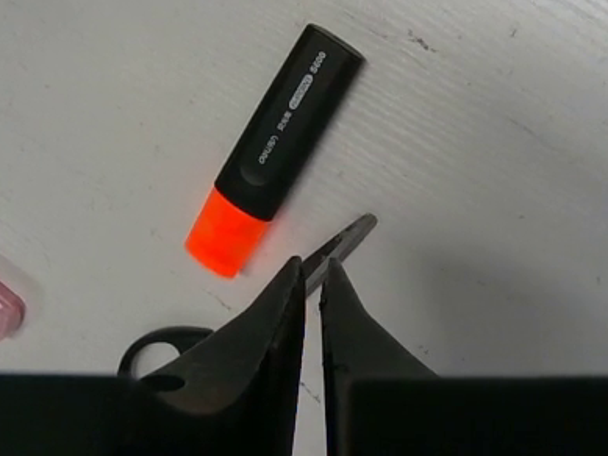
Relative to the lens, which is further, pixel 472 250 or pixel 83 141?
pixel 83 141

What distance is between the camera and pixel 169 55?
0.25 metres

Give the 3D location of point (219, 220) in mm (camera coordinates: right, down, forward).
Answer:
(-33, -3, 242)

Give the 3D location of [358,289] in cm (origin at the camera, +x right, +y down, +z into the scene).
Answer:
(1.1, 1.2, 12.3)

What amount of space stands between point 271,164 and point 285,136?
0.01 metres

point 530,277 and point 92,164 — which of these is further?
point 92,164

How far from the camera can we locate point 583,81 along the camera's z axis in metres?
0.19

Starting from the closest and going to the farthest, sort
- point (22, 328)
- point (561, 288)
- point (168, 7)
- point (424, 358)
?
point (424, 358), point (561, 288), point (168, 7), point (22, 328)

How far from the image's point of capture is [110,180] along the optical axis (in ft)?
0.91

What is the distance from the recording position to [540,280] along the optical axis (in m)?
0.22

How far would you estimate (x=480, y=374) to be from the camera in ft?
0.78

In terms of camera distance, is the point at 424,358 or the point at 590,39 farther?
the point at 590,39

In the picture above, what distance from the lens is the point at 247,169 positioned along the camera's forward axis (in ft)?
0.76

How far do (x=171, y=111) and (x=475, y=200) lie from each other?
128 mm

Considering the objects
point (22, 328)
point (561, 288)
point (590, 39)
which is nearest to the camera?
point (590, 39)

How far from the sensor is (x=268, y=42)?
0.754 ft

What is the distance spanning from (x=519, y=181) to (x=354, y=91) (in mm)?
68

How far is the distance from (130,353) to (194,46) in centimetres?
14.9

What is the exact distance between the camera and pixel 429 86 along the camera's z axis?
0.697ft

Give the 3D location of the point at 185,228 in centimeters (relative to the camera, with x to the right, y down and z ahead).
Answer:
(-5.1, 0.0, 27.1)

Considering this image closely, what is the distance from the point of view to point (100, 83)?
0.26 m

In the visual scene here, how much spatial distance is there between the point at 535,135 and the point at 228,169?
4.43 inches

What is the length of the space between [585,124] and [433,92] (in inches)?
2.05
